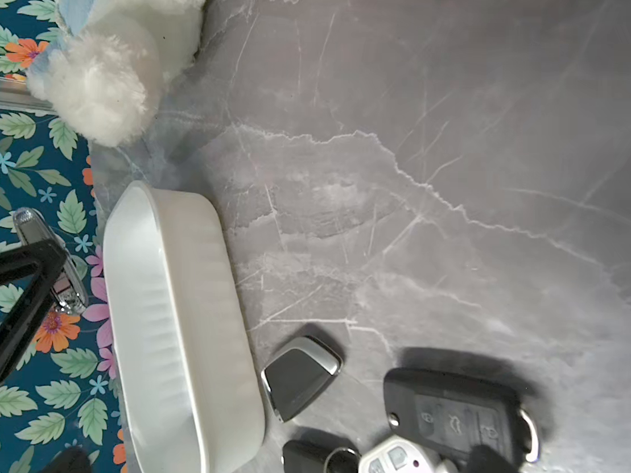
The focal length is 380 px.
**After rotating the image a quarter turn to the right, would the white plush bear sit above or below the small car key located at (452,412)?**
above

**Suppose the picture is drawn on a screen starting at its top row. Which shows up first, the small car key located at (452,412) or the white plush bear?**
the white plush bear

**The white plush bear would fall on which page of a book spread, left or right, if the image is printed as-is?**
left

